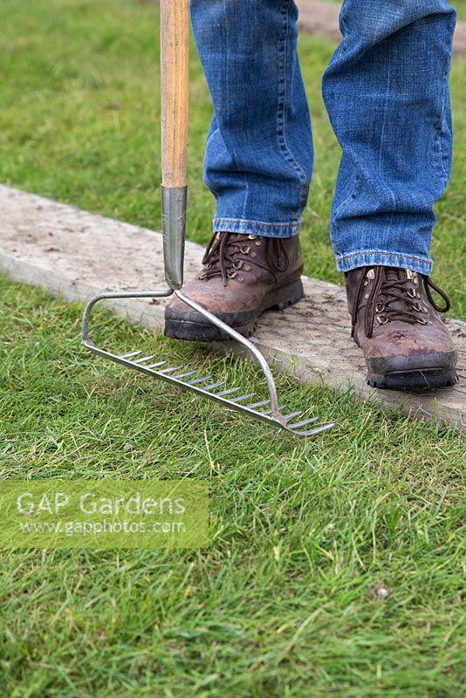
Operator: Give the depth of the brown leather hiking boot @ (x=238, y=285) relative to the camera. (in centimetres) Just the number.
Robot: 186.7
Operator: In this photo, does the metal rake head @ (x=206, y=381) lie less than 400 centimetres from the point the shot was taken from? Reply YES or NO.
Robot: YES
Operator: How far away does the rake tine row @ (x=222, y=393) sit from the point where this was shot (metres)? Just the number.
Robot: 1.677
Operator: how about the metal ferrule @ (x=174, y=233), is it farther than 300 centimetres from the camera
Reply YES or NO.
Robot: NO
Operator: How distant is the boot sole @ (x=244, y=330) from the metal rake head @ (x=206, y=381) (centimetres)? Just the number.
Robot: 10.9
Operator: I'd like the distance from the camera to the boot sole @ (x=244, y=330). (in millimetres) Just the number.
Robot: 1871
